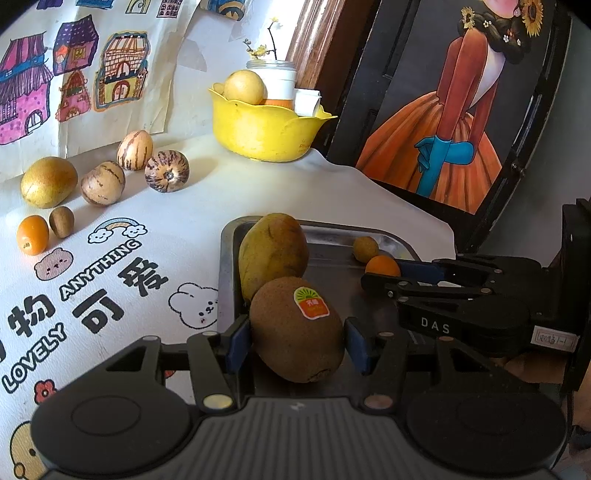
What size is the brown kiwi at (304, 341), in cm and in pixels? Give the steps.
Actual span ≈ 5.8 cm
Endpoints: (257, 290), (332, 372)
Apparent span = √((332 − 257)² + (372 − 290)²) = 111 px
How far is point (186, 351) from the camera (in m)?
0.086
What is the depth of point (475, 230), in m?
1.014
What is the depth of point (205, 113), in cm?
42.1
